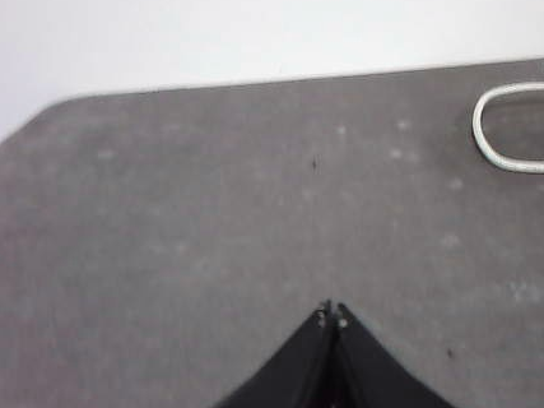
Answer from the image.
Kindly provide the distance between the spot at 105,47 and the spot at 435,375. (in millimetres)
628 millimetres
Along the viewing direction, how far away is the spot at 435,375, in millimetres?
288 millimetres
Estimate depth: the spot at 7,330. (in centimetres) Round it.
37 centimetres
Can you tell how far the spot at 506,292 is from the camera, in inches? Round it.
13 inches
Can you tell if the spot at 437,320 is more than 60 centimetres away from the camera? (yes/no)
No
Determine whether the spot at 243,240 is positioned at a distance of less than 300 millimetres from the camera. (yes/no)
No
